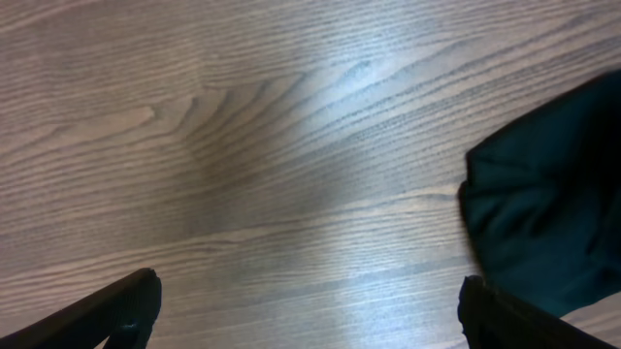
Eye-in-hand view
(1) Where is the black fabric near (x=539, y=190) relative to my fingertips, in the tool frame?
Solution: 8.1 inches right, 2.5 inches down, 7.0 inches forward
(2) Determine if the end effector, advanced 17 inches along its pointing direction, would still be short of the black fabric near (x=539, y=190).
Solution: no
